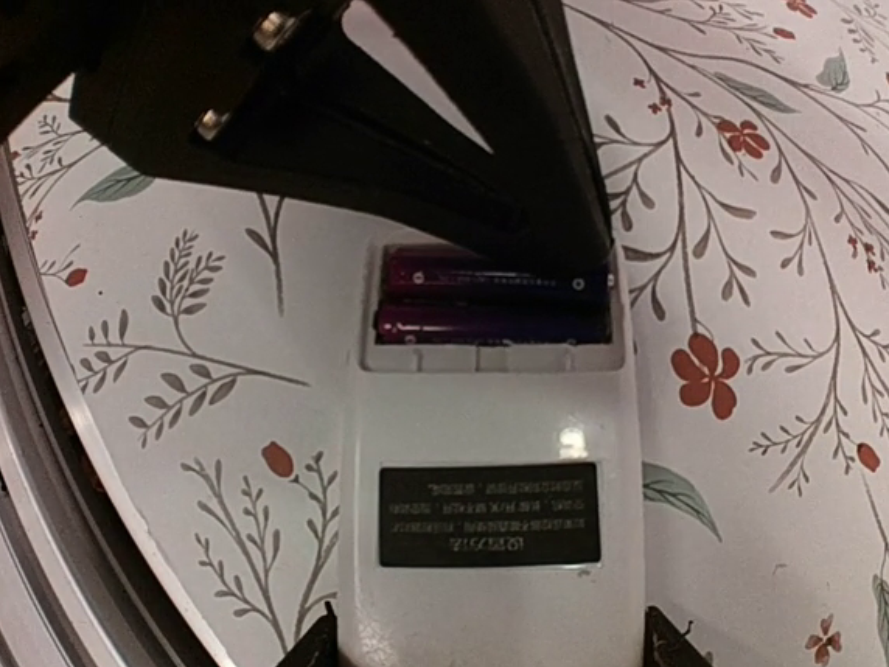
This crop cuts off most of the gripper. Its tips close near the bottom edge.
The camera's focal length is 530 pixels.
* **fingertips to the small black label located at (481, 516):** 2.9 cm
